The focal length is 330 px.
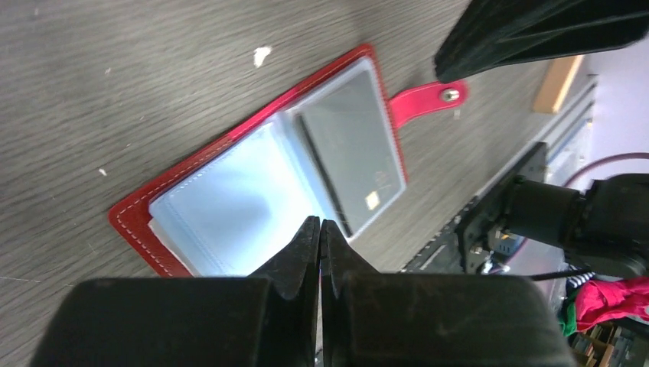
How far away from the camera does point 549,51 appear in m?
0.14

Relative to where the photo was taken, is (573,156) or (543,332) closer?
(543,332)

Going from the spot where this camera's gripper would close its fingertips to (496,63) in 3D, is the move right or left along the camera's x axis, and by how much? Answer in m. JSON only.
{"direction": "right", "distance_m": 0.082}

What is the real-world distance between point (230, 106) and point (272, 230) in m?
0.06

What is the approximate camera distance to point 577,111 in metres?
0.49

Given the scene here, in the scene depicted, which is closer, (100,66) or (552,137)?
(100,66)

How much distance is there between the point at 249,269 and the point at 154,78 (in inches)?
3.72

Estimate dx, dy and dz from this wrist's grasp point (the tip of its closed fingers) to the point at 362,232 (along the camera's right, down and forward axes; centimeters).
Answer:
(2.9, 1.5, 8.0)

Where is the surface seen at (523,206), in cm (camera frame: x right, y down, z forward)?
(20.7, 2.2, 34.1)

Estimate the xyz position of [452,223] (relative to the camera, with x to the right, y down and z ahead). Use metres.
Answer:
(0.122, 0.036, 0.313)

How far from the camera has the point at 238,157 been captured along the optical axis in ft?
0.48

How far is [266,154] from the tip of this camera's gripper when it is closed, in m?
0.04

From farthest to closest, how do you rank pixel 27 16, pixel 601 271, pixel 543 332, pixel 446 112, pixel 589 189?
pixel 589 189 → pixel 601 271 → pixel 446 112 → pixel 27 16 → pixel 543 332

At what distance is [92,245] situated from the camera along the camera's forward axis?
0.412ft

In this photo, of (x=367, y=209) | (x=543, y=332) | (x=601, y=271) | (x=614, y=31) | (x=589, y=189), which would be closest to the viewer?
(x=543, y=332)

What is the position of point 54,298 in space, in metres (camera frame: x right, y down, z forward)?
(-0.101, 0.042, 0.122)

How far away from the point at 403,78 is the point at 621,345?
19.322 ft

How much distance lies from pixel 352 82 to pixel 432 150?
0.11 m

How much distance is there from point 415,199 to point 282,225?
0.434 feet

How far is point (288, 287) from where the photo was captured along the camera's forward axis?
7.5 centimetres

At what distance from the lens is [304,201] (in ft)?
0.57

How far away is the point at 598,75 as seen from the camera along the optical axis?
50.7 cm

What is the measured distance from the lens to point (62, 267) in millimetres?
121

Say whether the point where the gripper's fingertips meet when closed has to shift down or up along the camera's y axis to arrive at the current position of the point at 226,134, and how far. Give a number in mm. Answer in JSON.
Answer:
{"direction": "up", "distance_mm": 41}

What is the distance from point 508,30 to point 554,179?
447mm

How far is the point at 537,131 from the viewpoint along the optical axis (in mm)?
402
